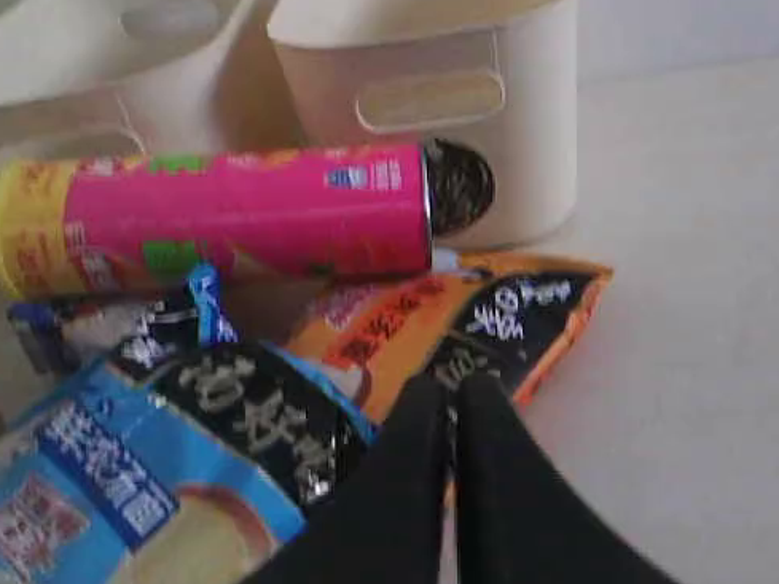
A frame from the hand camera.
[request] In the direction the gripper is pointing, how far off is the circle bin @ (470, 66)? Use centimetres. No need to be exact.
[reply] 30 cm
